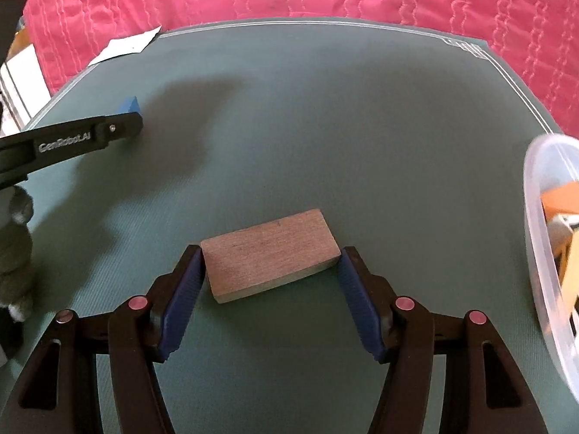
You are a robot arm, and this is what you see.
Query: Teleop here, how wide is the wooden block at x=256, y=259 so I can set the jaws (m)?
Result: 0.030 m
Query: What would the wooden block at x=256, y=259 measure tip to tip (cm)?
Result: 5.9 cm
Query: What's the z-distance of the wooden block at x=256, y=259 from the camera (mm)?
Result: 114 mm
